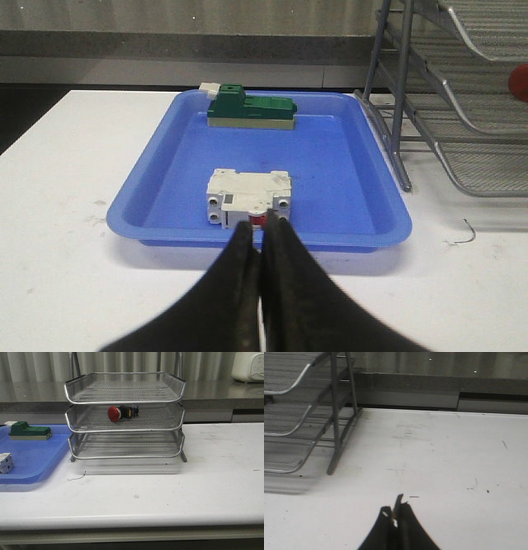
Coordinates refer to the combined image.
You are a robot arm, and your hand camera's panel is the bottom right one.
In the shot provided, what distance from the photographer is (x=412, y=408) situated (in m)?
0.700

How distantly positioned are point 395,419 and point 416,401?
0.087 m

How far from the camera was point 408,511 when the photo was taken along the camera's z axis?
10.5 cm

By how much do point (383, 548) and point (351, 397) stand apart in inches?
21.84

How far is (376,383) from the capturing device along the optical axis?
660 mm

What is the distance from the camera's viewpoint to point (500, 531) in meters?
0.359

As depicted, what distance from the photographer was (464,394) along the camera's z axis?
26.49 inches

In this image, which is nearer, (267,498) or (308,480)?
(267,498)

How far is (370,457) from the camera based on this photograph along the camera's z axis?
0.505m

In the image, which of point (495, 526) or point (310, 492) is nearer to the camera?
point (495, 526)

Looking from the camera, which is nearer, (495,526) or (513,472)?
(495,526)

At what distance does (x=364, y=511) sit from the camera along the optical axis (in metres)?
0.384

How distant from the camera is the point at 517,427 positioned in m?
0.632

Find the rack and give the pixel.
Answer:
(284, 419)

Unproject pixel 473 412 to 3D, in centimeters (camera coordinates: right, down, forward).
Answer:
(20.8, -10.3, 69.6)

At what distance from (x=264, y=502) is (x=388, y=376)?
40.9 centimetres

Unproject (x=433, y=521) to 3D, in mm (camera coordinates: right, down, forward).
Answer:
(53, 102, 370)

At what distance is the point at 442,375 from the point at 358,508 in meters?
0.409
